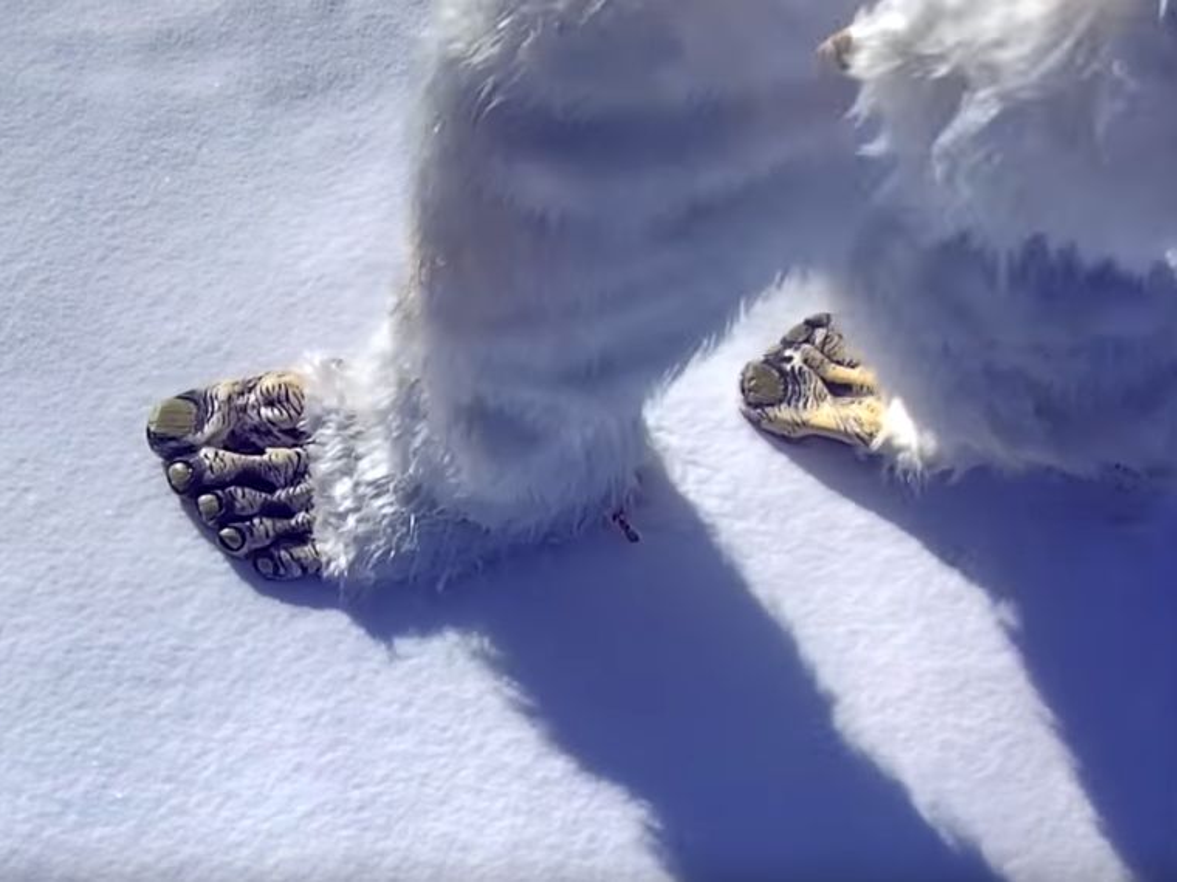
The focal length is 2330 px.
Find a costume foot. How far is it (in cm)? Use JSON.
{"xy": [243, 468], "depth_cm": 176.8}
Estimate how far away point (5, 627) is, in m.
1.73
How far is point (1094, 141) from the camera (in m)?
1.25
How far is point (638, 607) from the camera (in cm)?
173.7
